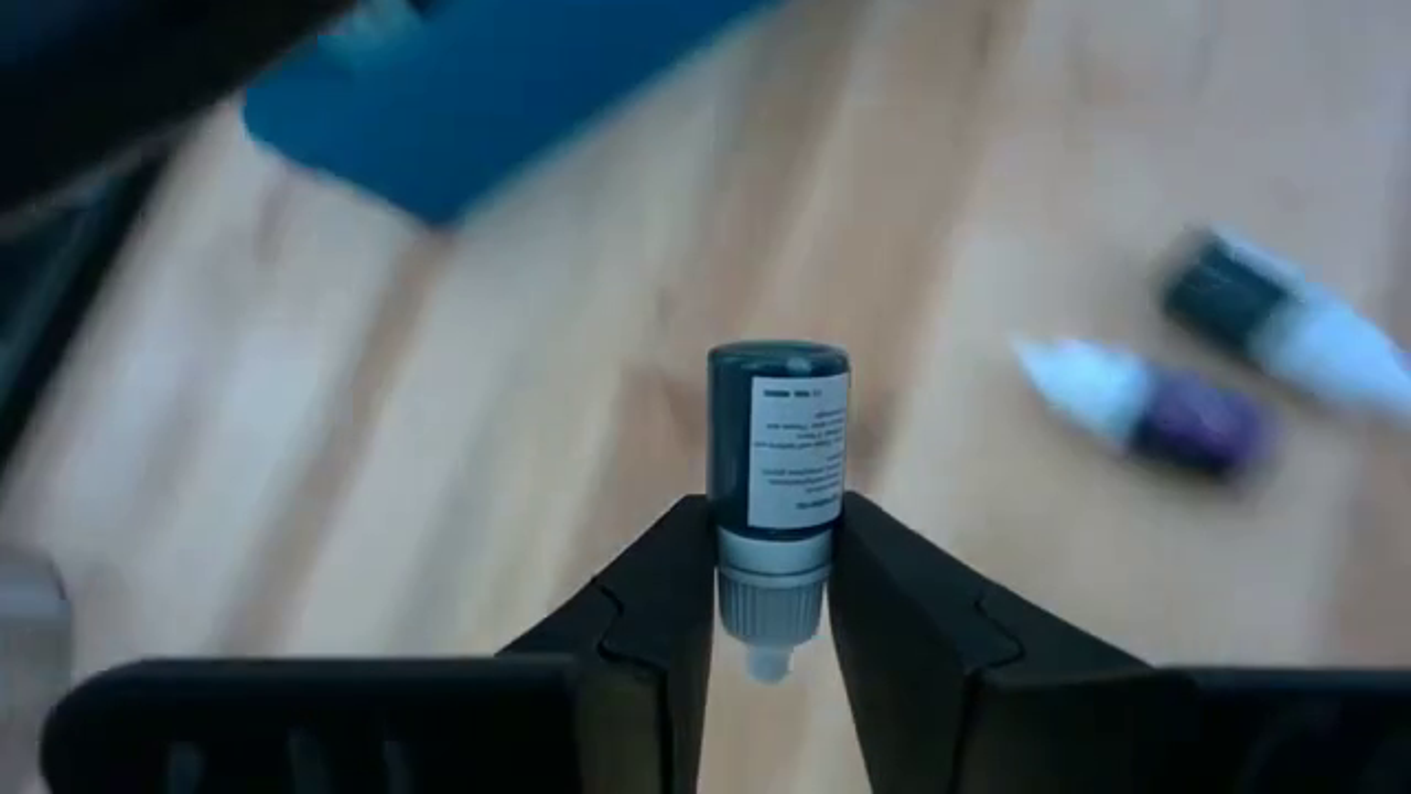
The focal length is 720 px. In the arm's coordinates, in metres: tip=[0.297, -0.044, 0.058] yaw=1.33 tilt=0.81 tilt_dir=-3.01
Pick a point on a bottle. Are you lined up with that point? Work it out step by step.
Bottle: at (781, 382)
Going straight down, the gripper lands at: (776, 528)
Error right in the image ~ 0.009 m
Error up in the image ~ 0.013 m
Image right, in the arm's axes = (cos(yaw), sin(yaw)) = (cos(1.33), sin(1.33)) = (0.238, 0.971)
Image up, in the arm's axes = (-sin(yaw), cos(yaw)) = (-0.971, 0.238)
Move = error right * image right + error up * image up = 0.009 * (0.238, 0.971) + 0.013 * (-0.971, 0.238) = (-0.010, 0.012) m
New position = tip + move = (0.297, -0.044) + (-0.010, 0.012) = (0.287, -0.032) m
Length of the move = sqrt((-0.010)**2 + 0.012**2) = 0.016 m
Lined up (within 0.02 m)? 0.016 < 0.02, so yes
